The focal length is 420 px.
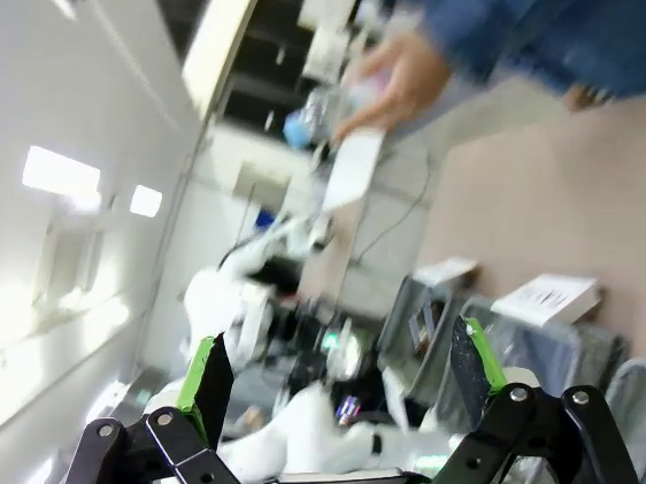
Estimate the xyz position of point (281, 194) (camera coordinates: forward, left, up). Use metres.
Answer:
(6.108, 0.613, 0.688)

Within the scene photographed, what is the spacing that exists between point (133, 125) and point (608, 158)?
366.3 cm

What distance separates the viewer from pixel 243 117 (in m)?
5.995

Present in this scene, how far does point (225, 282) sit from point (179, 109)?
4.343 meters

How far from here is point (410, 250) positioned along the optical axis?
3145mm

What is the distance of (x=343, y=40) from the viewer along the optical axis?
5.057 meters

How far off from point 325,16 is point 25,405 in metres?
5.369

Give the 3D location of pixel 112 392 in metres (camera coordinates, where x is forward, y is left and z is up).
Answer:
(4.441, 2.556, -1.830)

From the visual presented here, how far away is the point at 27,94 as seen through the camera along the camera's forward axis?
67.30 inches

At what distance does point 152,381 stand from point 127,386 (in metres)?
0.457

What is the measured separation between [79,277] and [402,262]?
258.8 centimetres

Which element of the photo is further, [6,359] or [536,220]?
[6,359]

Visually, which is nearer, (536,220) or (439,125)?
(536,220)

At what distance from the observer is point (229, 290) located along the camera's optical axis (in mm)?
718

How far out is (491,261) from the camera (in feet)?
2.575

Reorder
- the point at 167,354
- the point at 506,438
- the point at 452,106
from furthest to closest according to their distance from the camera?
the point at 167,354, the point at 452,106, the point at 506,438

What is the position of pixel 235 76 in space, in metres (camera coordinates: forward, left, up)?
(5.924, 1.325, 2.494)

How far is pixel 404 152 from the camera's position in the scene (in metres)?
3.458

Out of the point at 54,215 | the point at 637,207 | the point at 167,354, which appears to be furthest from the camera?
the point at 167,354

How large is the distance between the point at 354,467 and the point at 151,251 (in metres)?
4.710

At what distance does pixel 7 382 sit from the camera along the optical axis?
202.2 centimetres

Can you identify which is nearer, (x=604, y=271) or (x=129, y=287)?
(x=604, y=271)

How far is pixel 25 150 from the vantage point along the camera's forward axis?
187.1 cm
